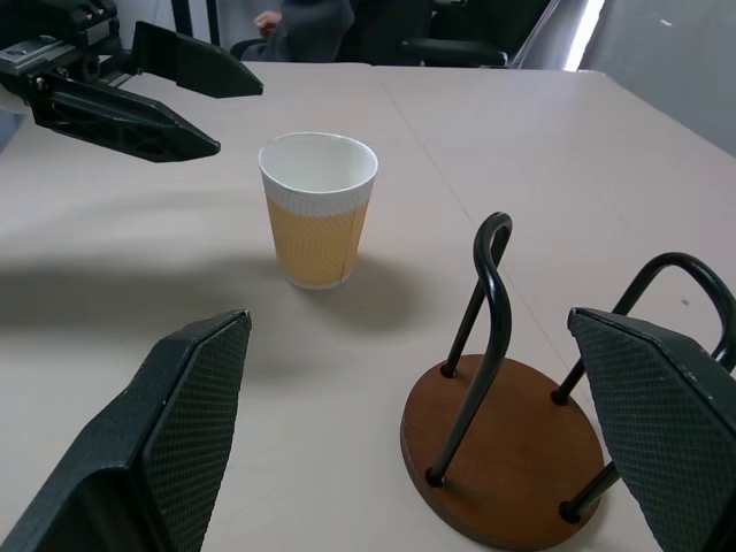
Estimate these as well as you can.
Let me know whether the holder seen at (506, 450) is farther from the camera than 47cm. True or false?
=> False
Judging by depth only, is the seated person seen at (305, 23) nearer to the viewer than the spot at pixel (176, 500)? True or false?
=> False
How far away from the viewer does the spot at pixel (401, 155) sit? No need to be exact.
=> 48cm
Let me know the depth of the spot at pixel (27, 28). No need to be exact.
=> 20cm
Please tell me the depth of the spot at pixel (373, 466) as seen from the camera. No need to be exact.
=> 23cm
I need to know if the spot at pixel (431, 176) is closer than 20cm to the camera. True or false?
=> False
